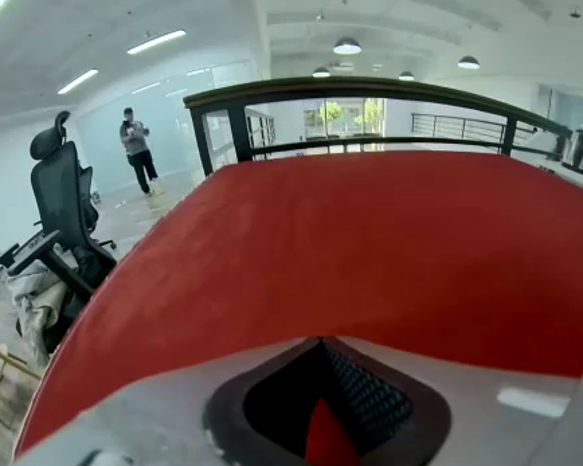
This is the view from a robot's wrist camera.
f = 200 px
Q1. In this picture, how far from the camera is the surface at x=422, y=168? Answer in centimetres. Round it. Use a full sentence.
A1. The surface at x=422, y=168 appears at a camera distance of 44 centimetres.

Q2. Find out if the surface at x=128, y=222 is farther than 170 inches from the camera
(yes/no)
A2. no

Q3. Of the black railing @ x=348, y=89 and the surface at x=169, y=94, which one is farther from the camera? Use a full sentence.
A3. Seen from the camera, of the surface at x=169, y=94 and the black railing @ x=348, y=89 the further one is the surface at x=169, y=94.

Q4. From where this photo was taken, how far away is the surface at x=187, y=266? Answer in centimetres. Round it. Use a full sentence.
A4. The surface at x=187, y=266 sits 21 centimetres from the camera.

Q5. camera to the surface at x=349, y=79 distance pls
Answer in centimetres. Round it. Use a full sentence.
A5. The estimated depth of the surface at x=349, y=79 from the camera is 60 centimetres.

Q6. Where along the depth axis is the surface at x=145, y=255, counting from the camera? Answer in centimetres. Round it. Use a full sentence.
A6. The surface at x=145, y=255 lies at roughly 24 centimetres from the camera.

